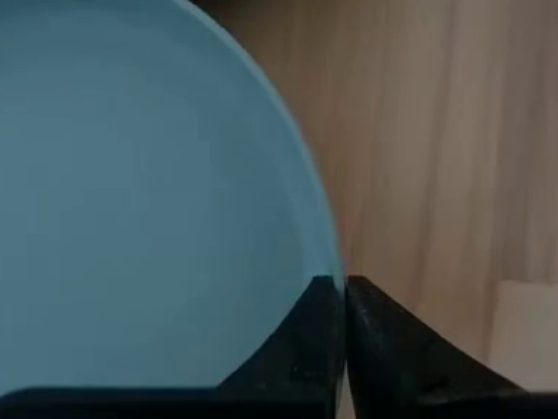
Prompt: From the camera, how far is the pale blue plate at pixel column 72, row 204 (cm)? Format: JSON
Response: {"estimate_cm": 13.9}

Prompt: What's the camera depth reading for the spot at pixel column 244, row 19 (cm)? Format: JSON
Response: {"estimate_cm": 20.3}

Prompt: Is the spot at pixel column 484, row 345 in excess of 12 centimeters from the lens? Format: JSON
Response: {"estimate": true}

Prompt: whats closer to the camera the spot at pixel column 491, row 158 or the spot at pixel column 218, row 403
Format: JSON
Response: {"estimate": "spot at pixel column 218, row 403"}

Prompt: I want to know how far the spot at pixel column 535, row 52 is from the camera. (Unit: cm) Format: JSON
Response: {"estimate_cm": 17.6}

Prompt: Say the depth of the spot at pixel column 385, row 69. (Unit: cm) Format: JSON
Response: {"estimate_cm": 18.9}

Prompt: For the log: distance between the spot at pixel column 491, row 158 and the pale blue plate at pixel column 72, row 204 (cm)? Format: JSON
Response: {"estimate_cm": 15.0}

